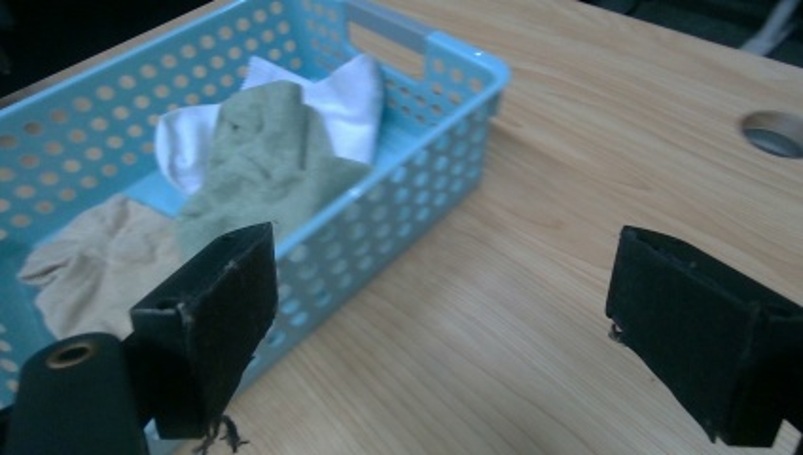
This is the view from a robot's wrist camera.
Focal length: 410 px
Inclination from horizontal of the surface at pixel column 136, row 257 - 20 degrees
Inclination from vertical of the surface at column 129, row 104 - 3 degrees
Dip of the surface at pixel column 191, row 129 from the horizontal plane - 27 degrees
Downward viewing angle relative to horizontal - 53 degrees
